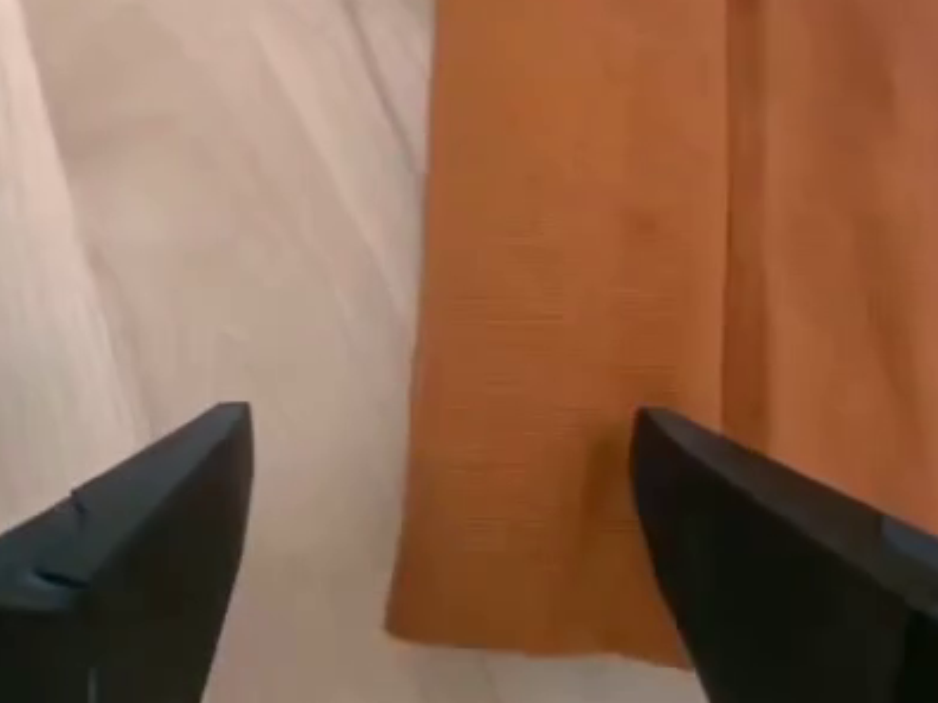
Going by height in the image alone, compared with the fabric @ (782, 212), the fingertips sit lower.
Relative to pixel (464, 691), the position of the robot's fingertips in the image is higher.
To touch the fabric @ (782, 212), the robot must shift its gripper 6.1 centimetres to the right, 2.3 centimetres up and 3.6 centimetres forward.
